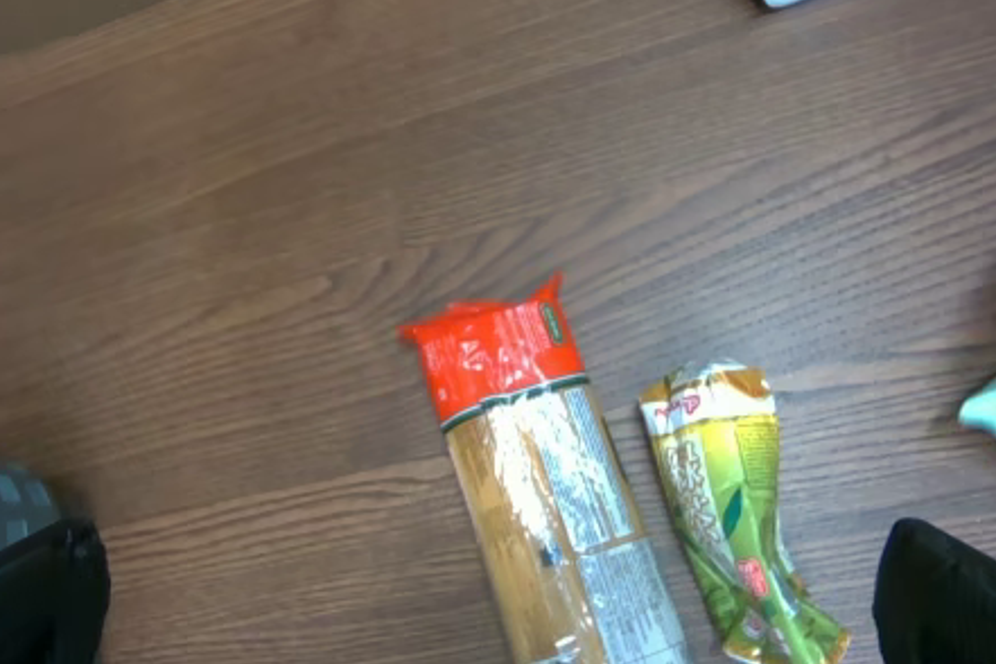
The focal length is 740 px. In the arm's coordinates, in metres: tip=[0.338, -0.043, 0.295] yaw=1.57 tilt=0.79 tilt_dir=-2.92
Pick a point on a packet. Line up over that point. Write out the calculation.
Packet: at (583, 604)
Going straight down, the gripper lands at: (597, 543)
Gap right in the picture ~ -0.007 m
Gap up in the picture ~ -0.027 m
Picture right, in the arm's axes = (cos(yaw), sin(yaw)) = (cos(1.57), sin(1.57)) = (0.001, 1.000)
Picture up, in the arm's axes = (-sin(yaw), cos(yaw)) = (-1.000, 0.001)
Move = gap right * picture right + gap up * picture up = -0.007 * (0.001, 1.000) + (-0.027) * (-1.000, 0.001) = (0.027, -0.007) m
Target = tip + move = (0.338, -0.043) + (0.027, -0.007) = (0.365, -0.050) m
Distance to move = sqrt(0.027**2 + (-0.007)**2) = 0.028 m
Lined up already (within 0.02 m)? 0.028 >= 0.02, so no
